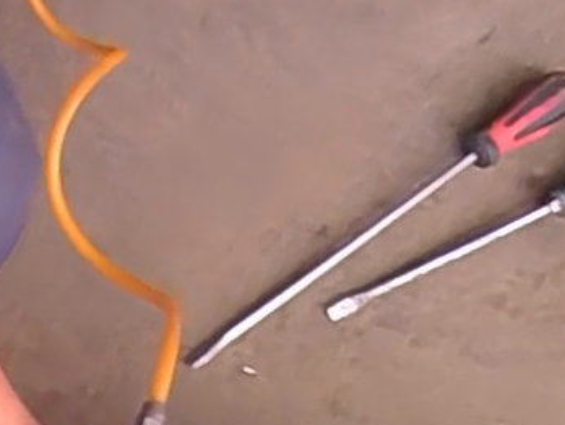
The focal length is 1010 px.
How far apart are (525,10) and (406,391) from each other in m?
0.409

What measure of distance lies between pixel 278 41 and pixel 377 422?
35.8cm

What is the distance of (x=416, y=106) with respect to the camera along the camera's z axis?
86.7cm

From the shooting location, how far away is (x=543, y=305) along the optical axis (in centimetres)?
76.9

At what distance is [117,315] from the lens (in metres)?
0.713

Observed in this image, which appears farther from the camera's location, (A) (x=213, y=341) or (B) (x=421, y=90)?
(B) (x=421, y=90)

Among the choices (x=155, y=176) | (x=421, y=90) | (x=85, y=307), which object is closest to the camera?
(x=85, y=307)

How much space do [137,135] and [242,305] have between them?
0.176 m

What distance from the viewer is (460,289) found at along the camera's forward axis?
76.5 cm

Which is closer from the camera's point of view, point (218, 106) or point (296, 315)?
point (296, 315)

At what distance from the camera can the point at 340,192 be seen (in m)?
0.806

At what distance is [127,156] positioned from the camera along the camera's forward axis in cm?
79.4

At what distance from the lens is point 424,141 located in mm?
839

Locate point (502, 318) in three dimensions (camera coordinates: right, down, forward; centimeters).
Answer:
(16.3, 7.9, 76.1)

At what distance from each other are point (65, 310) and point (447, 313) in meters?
0.280

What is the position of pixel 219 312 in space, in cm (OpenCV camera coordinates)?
(-4.5, 7.2, 72.2)

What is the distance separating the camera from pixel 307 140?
33.15 inches

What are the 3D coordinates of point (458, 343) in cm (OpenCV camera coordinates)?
(12.8, 9.5, 74.4)

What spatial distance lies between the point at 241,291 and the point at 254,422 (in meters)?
0.099

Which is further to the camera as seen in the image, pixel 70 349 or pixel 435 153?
pixel 435 153

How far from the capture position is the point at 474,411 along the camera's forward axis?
0.717 meters

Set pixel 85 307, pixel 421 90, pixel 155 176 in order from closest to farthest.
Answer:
1. pixel 85 307
2. pixel 155 176
3. pixel 421 90

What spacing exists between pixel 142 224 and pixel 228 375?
0.443 feet
